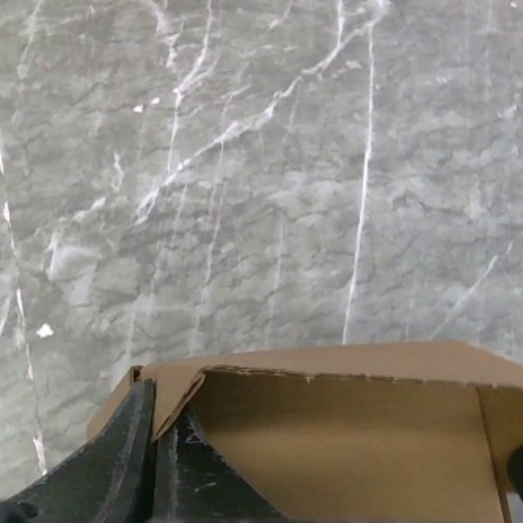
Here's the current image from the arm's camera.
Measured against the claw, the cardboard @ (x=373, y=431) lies right.
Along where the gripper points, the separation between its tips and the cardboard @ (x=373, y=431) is 14 mm.
